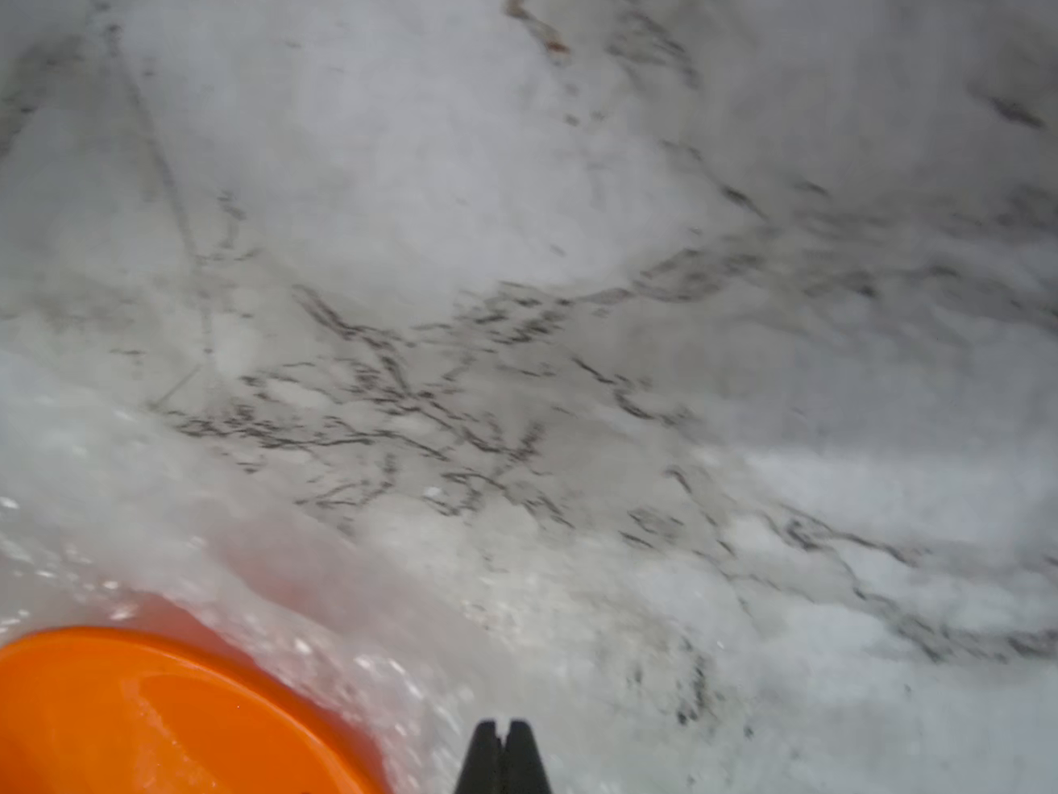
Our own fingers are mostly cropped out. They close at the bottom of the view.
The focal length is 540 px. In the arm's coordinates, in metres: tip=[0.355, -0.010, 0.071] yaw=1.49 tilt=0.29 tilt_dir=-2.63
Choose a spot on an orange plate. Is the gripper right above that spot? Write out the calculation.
Orange plate: at (168, 784)
Where the gripper would land: (545, 587)
Offset right in the picture ≈ -0.136 m
Offset up in the picture ≈ -0.087 m
Picture right, in the arm's axes = (cos(yaw), sin(yaw)) = (cos(1.49), sin(1.49)) = (0.081, 0.997)
Picture up, in the arm's axes = (-sin(yaw), cos(yaw)) = (-0.997, 0.081)
Move = offset right × picture right + offset up × picture up = -0.136 × (0.081, 0.997) + (-0.087) × (-0.997, 0.081) = (0.076, -0.143) m
New position = tip + move = (0.355, -0.010) + (0.076, -0.143) = (0.431, -0.153) m
Distance to move = √(0.076² + (-0.143)²) = 0.162 m
Lined up (within 0.02 m)? 0.162 ≥ 0.02, so no
